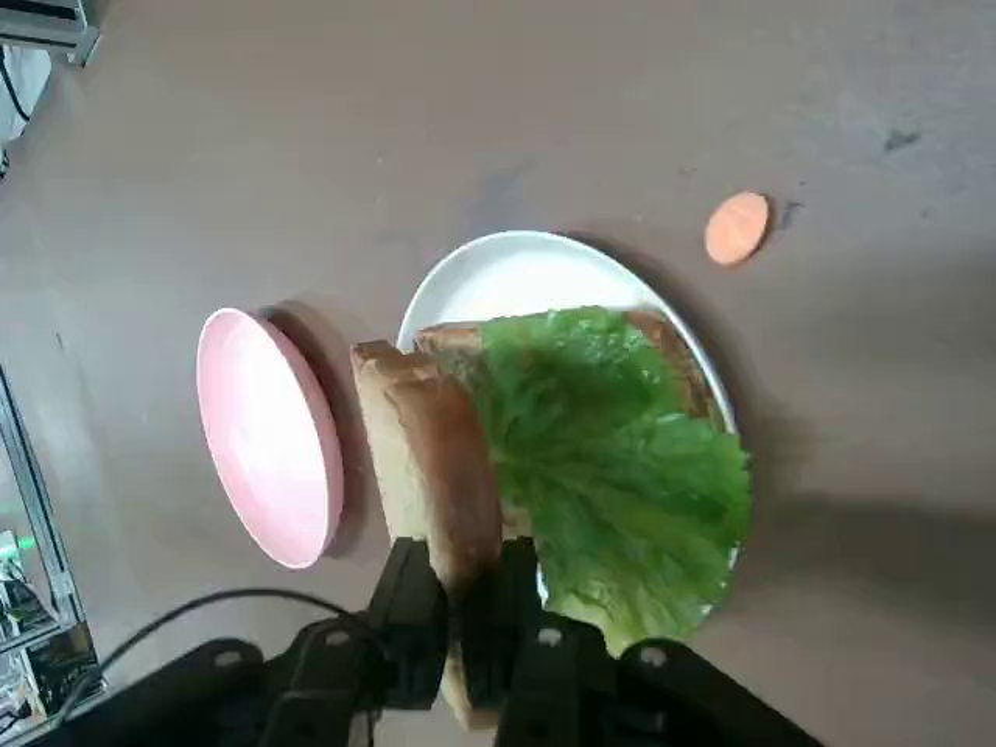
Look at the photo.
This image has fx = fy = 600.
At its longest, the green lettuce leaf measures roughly 12.1 cm.
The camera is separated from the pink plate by 47.1 cm.
